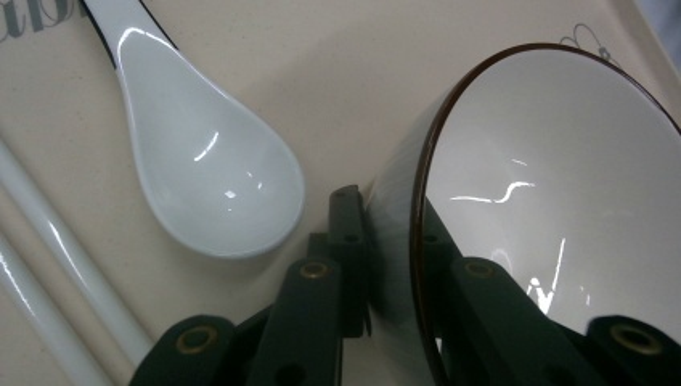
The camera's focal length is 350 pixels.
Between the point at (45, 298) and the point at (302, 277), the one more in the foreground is the point at (302, 277).
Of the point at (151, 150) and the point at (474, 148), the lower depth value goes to the point at (151, 150).
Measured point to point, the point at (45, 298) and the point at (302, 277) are 7cm apart.
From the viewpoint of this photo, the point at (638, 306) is 14cm away.
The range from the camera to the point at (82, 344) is 9cm.
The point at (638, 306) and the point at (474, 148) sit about 9cm from each other.
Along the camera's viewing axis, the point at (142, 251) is 10cm out.
